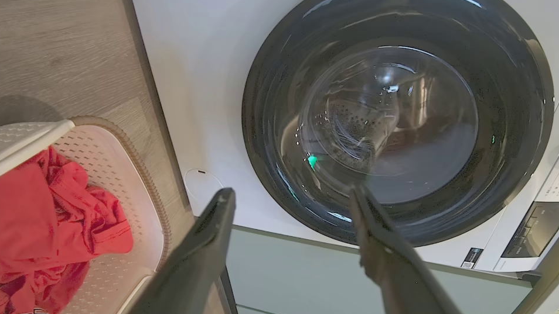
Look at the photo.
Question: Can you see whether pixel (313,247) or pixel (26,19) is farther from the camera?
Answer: pixel (313,247)

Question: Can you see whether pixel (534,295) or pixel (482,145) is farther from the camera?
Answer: pixel (534,295)

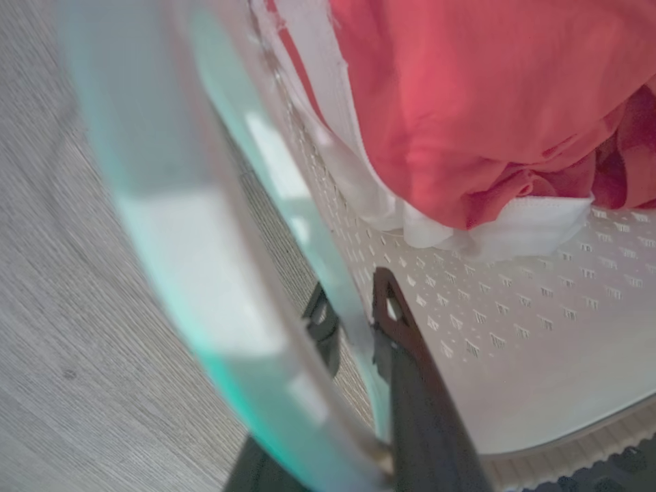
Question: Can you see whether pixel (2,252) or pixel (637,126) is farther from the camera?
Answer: pixel (2,252)

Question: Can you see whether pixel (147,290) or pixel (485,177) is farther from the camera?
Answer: pixel (147,290)

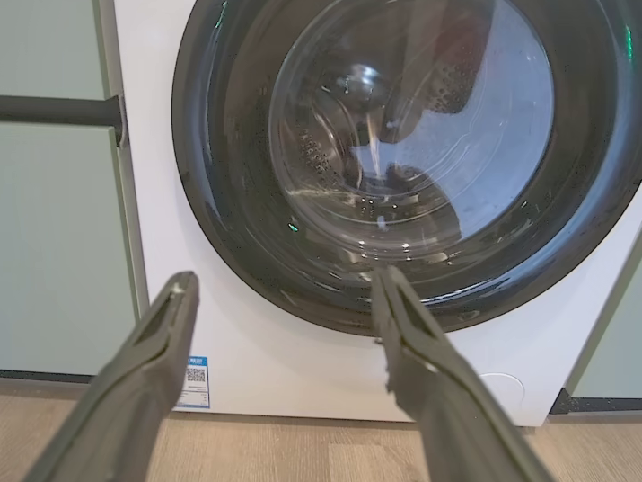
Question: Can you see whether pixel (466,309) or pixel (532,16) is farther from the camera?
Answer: pixel (466,309)

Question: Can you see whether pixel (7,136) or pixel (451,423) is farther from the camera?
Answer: pixel (7,136)

